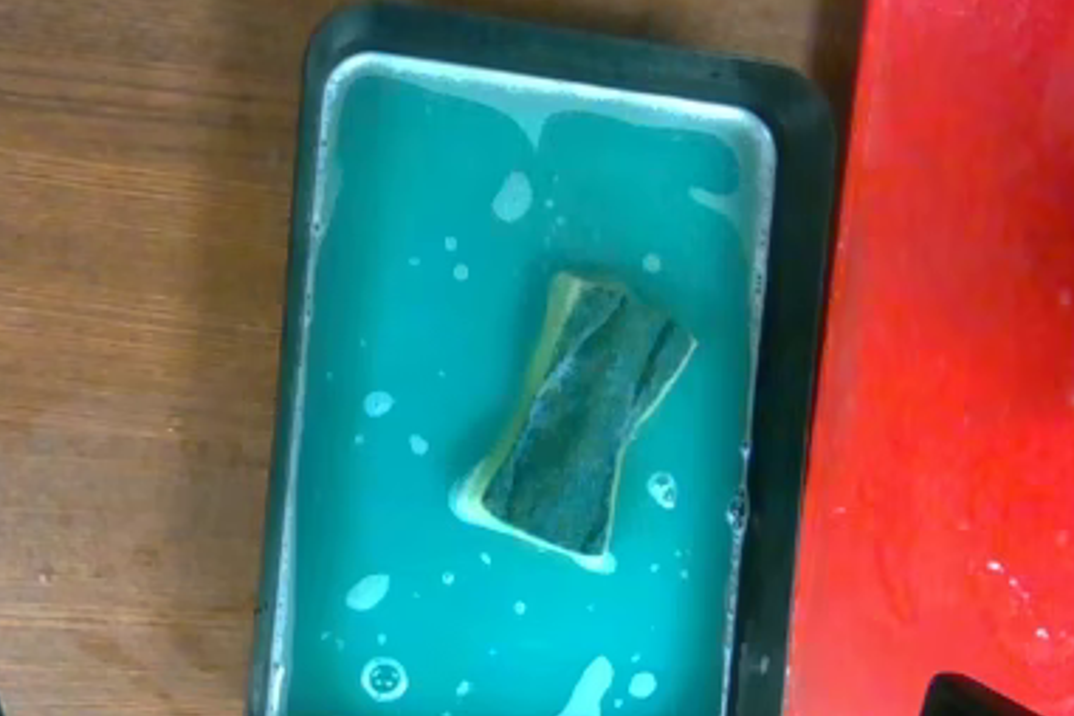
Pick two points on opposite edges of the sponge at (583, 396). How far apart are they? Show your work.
Real size ≈ 9.7 cm
Opposite edges: (528, 541), (625, 291)
Apparent size = √((625 - 528)² + (541 - 291)²) = 268 px
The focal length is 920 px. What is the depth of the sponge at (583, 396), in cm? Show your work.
Distance = focal length × real size / apparent size = 920 × 9.7 / 268 = 33.3 cm
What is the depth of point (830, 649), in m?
0.365
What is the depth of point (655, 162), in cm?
34.7
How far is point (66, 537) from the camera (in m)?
0.318
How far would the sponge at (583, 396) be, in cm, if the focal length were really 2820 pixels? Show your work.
Distance = focal length × real size / apparent size = 2820 × 9.7 / 268 = 102.1 cm
